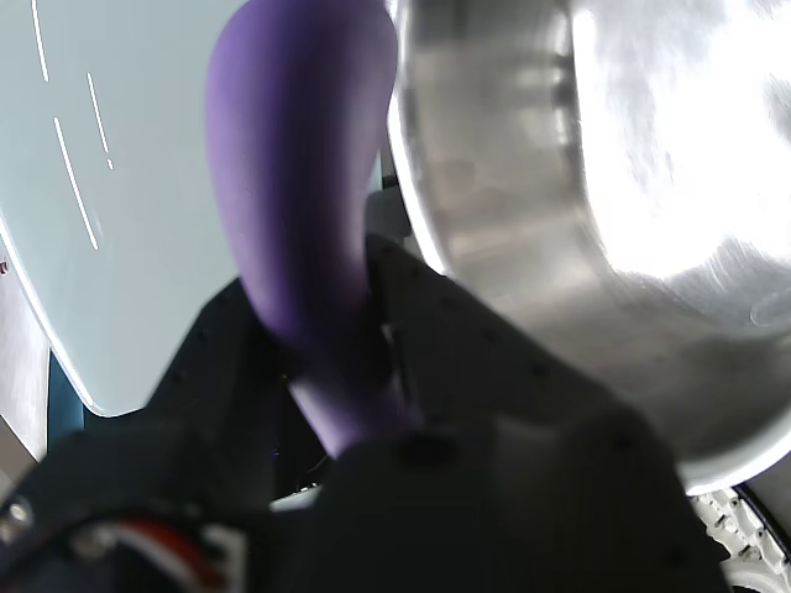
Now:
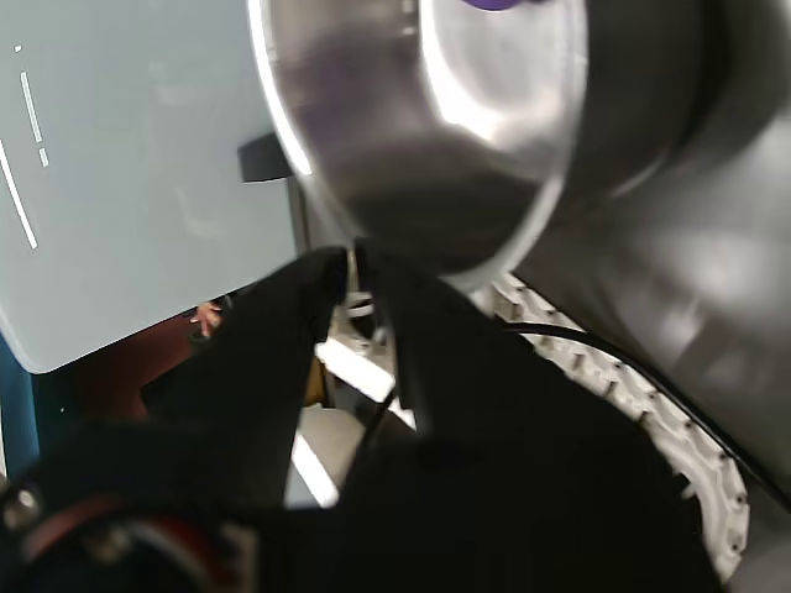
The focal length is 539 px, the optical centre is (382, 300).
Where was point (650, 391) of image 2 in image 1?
[759, 527]
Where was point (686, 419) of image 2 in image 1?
[785, 555]
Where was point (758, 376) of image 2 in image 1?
out of view
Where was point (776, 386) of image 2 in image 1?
out of view
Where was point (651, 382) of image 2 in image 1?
[762, 520]
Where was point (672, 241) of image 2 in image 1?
out of view
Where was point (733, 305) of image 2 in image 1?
out of view
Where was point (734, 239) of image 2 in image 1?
out of view
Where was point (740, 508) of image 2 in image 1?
out of view
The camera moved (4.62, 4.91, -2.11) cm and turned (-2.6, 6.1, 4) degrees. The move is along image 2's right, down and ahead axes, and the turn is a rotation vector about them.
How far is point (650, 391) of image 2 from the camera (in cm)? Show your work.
Match in image 1: (759, 527)
Lens distortion: too large to triangulate
Depth ≈ 23.3 cm
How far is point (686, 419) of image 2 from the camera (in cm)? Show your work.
Match in image 1: (785, 555)
Lens distortion: too large to triangulate
Depth ≈ 21.5 cm
